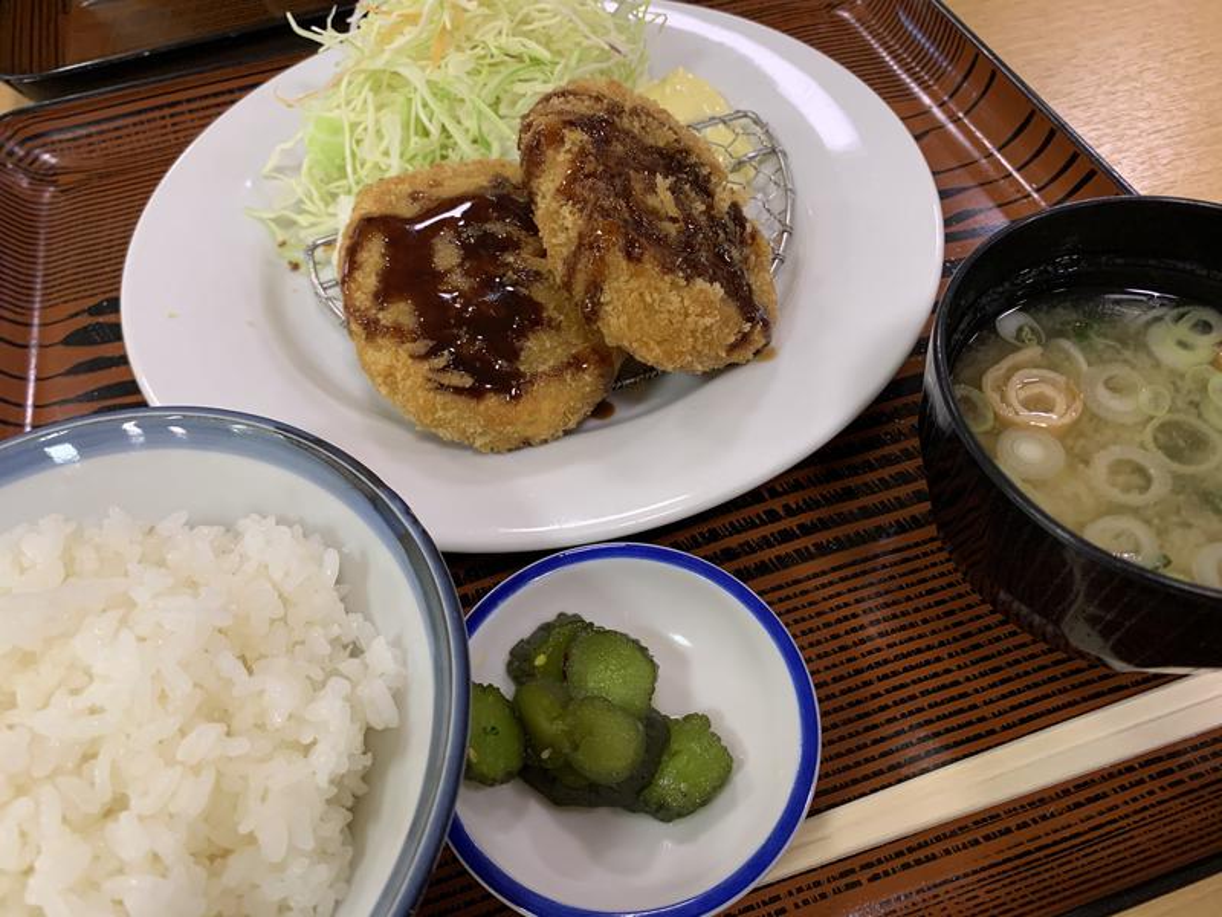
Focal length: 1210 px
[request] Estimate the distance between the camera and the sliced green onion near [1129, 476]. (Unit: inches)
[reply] Around 9.6 inches
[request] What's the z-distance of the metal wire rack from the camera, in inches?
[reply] Around 14.3 inches
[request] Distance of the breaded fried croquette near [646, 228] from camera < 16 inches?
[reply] Yes
